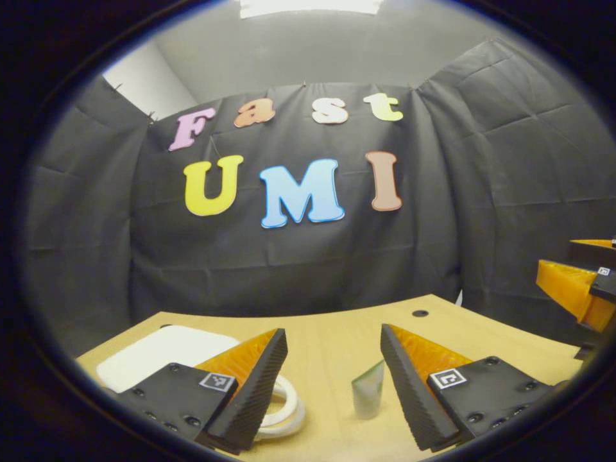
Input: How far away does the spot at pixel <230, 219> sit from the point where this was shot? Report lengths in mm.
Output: 851 mm
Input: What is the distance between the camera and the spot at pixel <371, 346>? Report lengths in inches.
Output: 15 in
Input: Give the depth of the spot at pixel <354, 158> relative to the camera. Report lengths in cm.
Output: 87 cm
